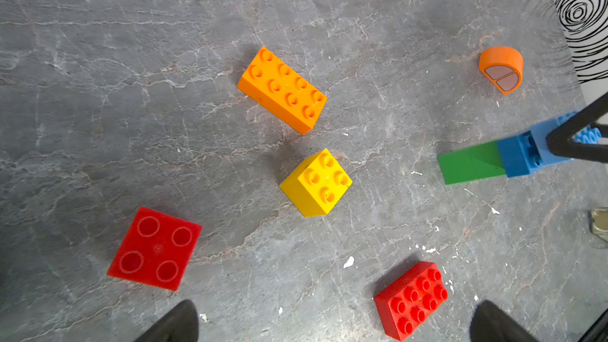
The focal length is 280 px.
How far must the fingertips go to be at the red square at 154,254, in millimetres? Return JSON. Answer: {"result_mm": 101}
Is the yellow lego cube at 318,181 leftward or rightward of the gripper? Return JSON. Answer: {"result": "left"}
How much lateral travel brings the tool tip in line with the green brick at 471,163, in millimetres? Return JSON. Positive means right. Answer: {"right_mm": 136}
